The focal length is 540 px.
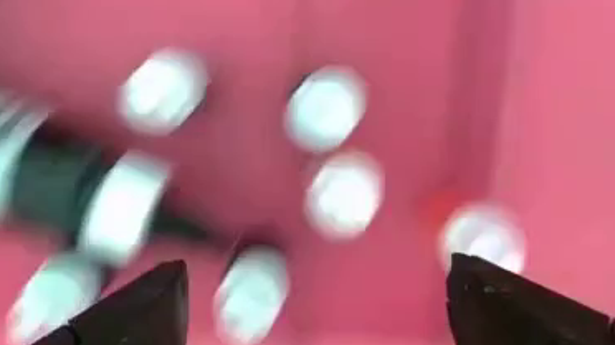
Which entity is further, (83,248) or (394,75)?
(394,75)

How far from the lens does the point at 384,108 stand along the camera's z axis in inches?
6.59

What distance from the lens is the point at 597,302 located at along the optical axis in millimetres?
184

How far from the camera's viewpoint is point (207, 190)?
17.2 cm

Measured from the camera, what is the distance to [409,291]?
18.1 cm

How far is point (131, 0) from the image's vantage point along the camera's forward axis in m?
0.16

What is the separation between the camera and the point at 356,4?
0.528 feet

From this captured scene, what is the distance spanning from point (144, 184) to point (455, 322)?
0.09 meters

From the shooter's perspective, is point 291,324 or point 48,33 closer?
point 48,33

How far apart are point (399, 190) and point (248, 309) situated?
0.06 meters

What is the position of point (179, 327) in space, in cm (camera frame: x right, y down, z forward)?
(-2.3, 2.8, 9.3)

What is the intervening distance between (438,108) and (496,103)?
18mm

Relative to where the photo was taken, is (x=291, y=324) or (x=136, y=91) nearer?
(x=136, y=91)

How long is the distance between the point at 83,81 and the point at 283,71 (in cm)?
6.3

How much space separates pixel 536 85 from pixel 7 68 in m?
0.16

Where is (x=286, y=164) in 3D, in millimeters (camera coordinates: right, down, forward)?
(-7, -3, 171)

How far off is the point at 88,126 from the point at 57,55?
0.02m

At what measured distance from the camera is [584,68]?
16.7cm

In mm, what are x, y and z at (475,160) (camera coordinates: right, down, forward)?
(52, -4, 171)

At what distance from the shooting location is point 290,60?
0.16 metres

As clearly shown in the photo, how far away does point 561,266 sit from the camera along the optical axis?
0.18 m
